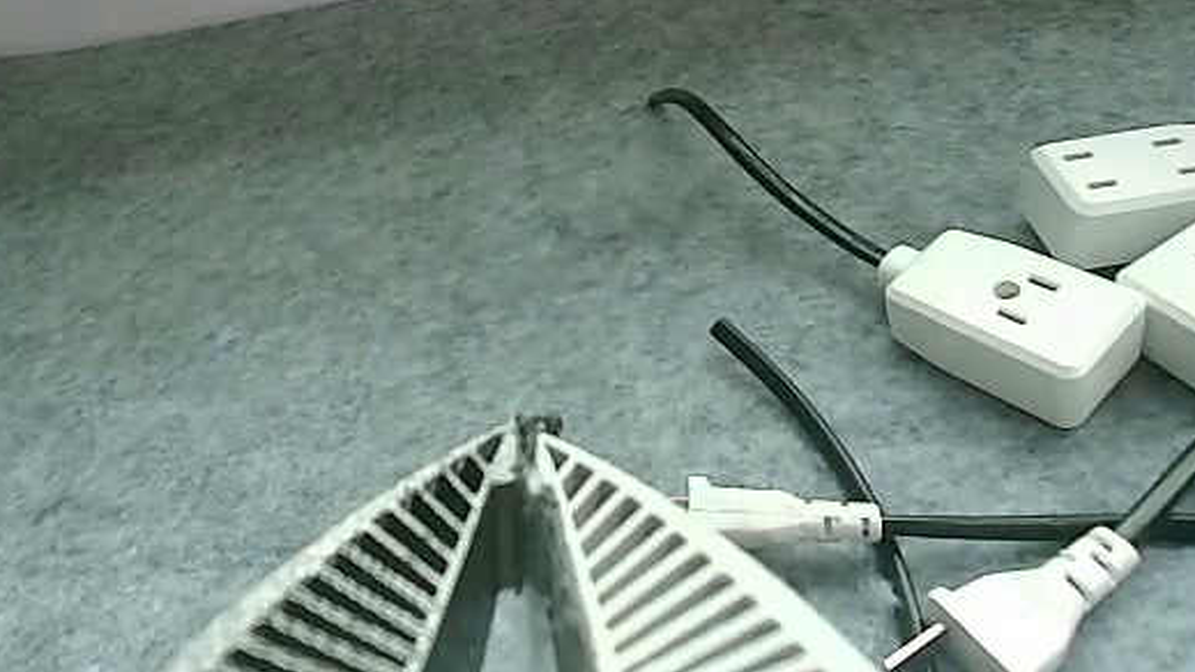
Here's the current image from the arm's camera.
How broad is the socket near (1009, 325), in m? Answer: 0.033
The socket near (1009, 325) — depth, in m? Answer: 0.224
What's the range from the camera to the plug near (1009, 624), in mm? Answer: 186
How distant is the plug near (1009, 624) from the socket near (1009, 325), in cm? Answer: 6.7
